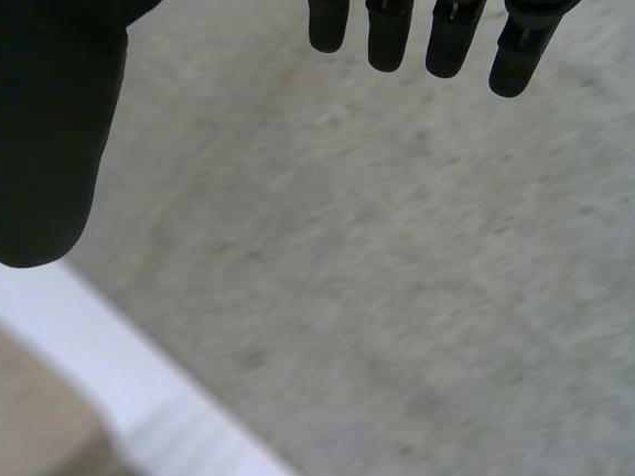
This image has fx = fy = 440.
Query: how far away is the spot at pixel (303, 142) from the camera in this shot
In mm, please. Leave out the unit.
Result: 523
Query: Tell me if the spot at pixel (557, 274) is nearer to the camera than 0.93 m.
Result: yes
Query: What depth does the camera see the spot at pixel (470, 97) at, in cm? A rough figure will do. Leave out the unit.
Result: 50
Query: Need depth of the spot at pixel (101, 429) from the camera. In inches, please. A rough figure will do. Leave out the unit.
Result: 15
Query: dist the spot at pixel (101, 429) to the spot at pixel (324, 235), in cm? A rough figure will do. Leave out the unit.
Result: 29
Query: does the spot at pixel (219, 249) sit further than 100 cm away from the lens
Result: no
